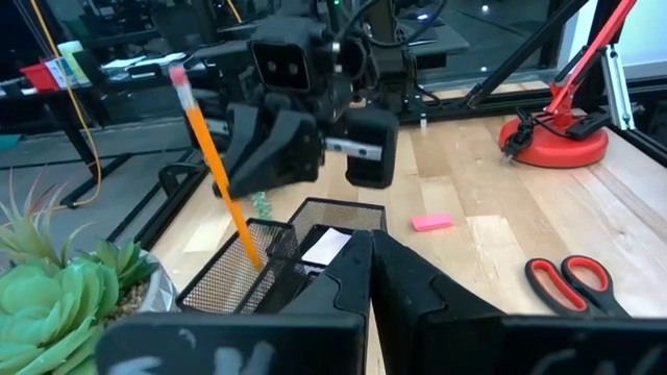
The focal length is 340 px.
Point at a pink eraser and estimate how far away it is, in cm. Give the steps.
Pixel: (434, 222)
Opposite edges: (413, 224), (451, 219)
Apparent size = sqrt((451 - 413)**2 + (224 - 219)**2) = 38 px
Physical size ~ 4.8 cm
Distance from the camera = focal length * physical size / apparent size = 340 * 4.8 / 38 = 42.9 cm
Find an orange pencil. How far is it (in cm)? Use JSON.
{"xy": [179, 78], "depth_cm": 18.7}
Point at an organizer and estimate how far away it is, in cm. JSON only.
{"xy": [230, 290], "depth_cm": 30.6}
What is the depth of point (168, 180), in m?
0.610
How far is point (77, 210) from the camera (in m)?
2.172
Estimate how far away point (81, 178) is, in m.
2.566
